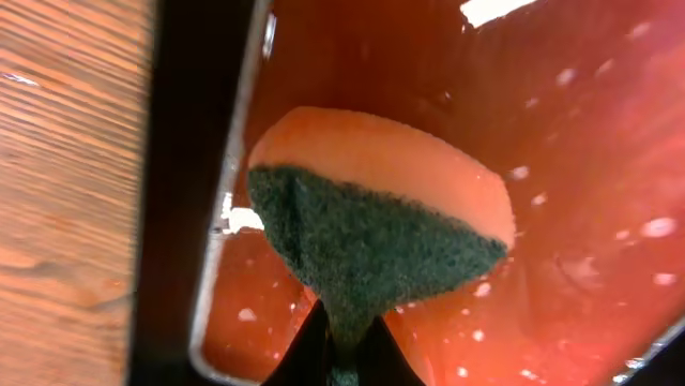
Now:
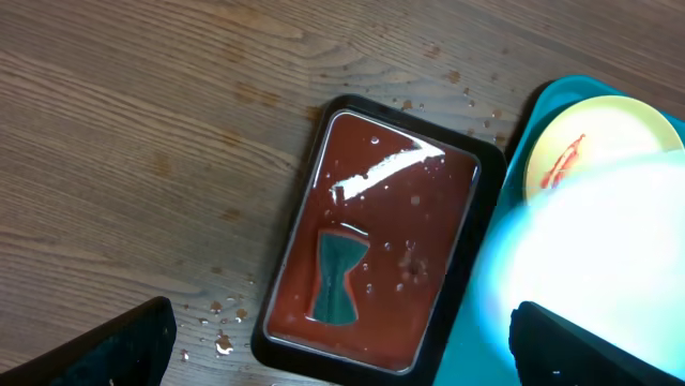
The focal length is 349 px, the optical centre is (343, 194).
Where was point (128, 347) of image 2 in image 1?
on the gripper
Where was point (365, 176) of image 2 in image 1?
out of view
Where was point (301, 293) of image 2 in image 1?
[277, 292]
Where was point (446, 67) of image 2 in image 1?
out of view
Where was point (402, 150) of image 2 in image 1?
out of view
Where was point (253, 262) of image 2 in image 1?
[143, 208]
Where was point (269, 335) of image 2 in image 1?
[212, 363]
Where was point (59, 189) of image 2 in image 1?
out of view
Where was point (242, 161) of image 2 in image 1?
out of view
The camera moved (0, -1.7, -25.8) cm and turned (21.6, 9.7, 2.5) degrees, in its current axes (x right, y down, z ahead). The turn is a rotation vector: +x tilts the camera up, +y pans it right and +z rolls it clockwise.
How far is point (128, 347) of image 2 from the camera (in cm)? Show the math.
Same point in image 1: it moves with the camera, so can't triangulate
Estimated depth ≈ 7.5 cm
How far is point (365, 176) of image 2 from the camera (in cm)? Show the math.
Same point in image 1: out of view, so can't triangulate
Estimated depth ≈ 36.2 cm
